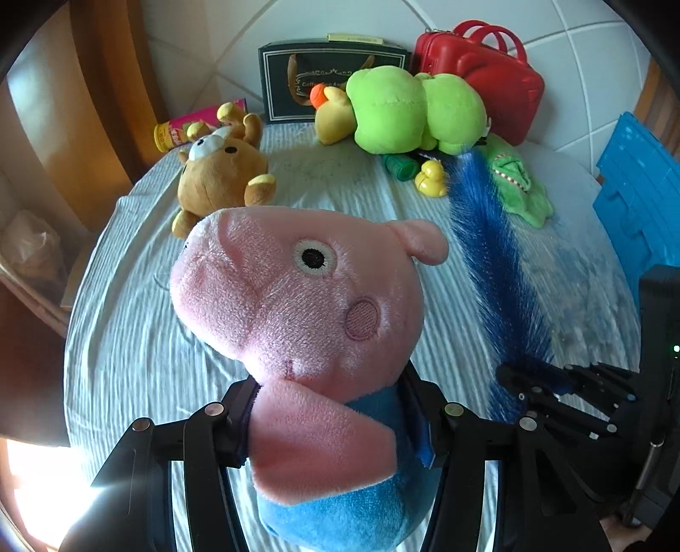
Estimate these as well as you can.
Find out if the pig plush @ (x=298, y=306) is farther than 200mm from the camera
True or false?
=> False.
